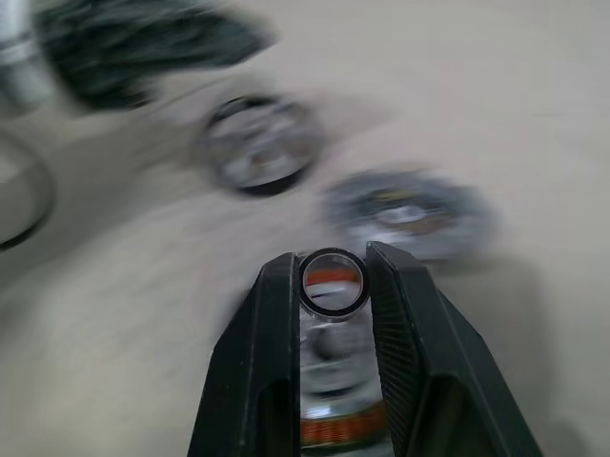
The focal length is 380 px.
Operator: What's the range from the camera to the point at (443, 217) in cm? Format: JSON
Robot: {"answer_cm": 20.2}
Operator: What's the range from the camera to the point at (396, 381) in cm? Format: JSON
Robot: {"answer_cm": 7.1}
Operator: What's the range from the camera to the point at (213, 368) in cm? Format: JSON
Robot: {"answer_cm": 6.4}
